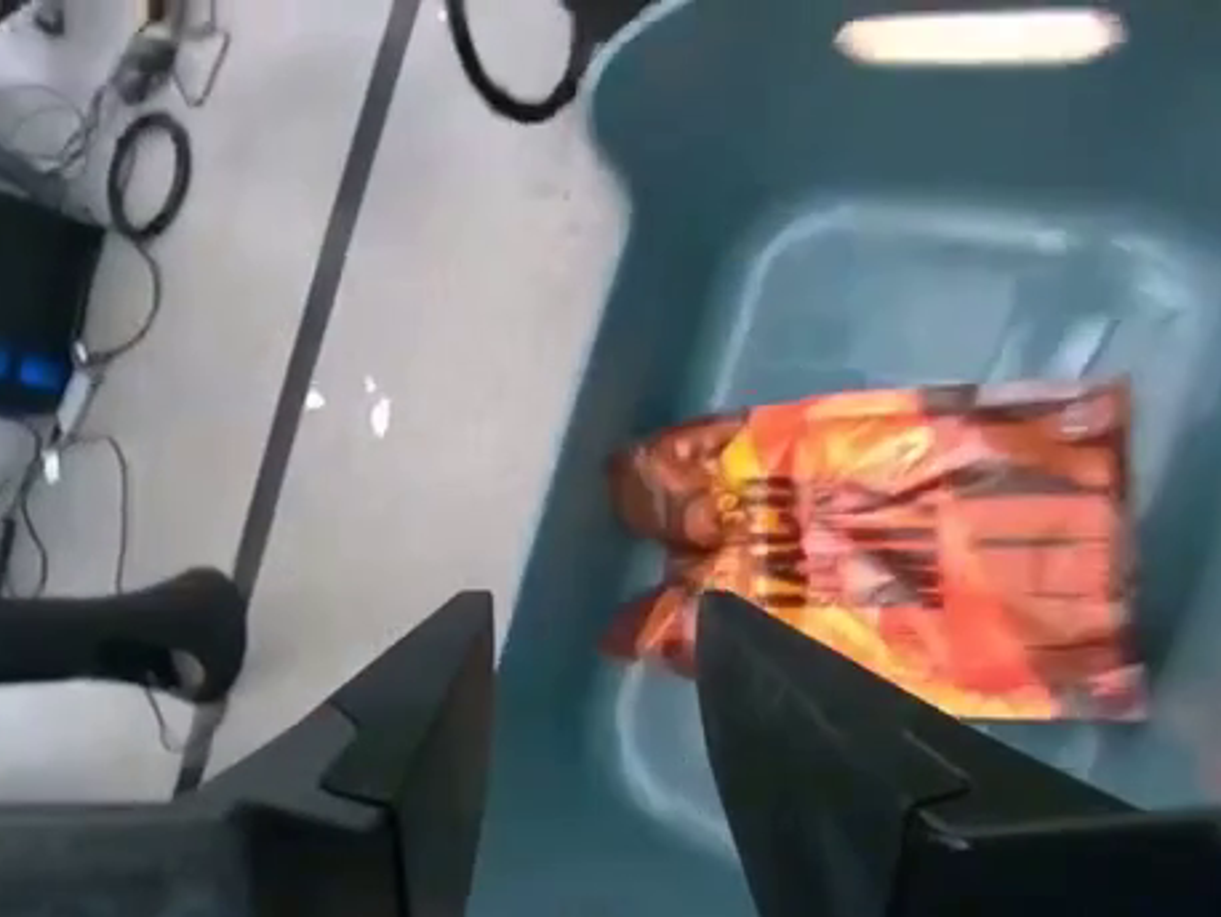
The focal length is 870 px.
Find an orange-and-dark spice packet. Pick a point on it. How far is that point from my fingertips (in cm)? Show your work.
Where the fingertips would meet: at (598, 639), depth ≈ 11.0 cm
Orange-and-dark spice packet: at (905, 515), depth ≈ 19.3 cm
Forward = object depth − fingertip depth = 19.3 − 11.0 = 8.3 cm
Right of the fingertips ≈ 7.6 cm
Down from the fingertips ≈ -1.3 cm
Total distance = √(forward² + right² + down²) = √(8.3² + 7.6² + (-1.3)²) = 11.3 cm
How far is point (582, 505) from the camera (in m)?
0.218
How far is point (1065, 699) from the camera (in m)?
0.175
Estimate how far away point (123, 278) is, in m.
2.002
